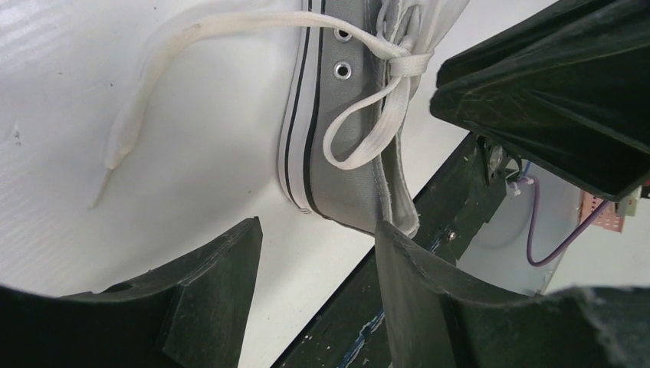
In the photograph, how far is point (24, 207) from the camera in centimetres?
12.4

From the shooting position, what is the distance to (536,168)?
1.699 ft

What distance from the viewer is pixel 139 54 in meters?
0.137

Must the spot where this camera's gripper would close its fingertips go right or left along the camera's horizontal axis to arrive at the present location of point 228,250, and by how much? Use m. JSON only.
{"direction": "left", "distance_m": 0.027}

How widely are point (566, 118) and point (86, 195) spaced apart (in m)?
0.193

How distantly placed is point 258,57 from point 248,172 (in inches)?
2.41

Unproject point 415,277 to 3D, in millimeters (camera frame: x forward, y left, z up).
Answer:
(83, -22, -22)

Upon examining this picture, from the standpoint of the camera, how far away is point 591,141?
0.416 feet

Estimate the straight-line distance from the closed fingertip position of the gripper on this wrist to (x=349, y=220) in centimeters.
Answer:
3.0

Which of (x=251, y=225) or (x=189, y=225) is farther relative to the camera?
(x=189, y=225)

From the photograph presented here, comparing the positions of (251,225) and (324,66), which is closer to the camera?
(251,225)

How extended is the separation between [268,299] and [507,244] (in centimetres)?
42.6

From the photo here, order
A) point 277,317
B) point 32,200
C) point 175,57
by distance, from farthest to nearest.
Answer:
point 277,317 → point 175,57 → point 32,200

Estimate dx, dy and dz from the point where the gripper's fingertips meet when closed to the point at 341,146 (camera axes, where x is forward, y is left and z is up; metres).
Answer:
(0.010, -0.010, 0.036)

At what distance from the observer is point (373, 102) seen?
150 millimetres

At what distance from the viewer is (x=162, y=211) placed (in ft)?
0.517

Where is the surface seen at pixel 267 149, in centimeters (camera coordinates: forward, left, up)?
(18.9, 3.5, 2.2)

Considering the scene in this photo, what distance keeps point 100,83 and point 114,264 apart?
0.079m

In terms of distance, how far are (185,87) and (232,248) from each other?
0.284ft

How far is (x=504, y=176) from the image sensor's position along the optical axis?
0.428 m

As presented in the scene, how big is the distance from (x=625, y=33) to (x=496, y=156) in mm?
292

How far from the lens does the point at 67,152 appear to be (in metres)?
0.128

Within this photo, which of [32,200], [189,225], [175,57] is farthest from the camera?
[189,225]

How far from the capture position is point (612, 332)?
0.031 meters

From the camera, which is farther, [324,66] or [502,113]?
[324,66]

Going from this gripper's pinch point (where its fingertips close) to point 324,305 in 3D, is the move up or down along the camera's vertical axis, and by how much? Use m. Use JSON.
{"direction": "down", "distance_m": 0.075}

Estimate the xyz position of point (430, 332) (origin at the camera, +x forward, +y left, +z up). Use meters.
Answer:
(0.068, -0.021, -0.030)
